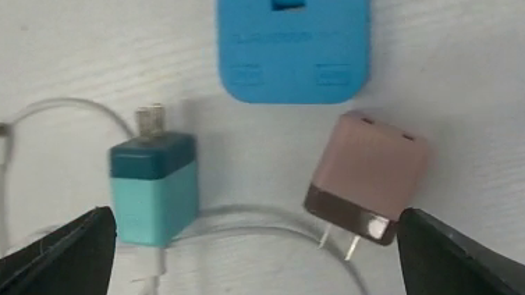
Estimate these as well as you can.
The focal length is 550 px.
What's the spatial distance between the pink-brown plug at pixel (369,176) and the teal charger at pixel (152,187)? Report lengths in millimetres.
About 92 millimetres.
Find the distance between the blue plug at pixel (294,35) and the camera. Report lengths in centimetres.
Looks like 22.8 centimetres.
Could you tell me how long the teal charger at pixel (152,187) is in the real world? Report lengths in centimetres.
Looks like 6.3 centimetres.
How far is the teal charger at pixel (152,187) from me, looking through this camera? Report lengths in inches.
That's 9.3 inches.
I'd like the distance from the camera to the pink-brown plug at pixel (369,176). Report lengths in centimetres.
22.0 centimetres or so.
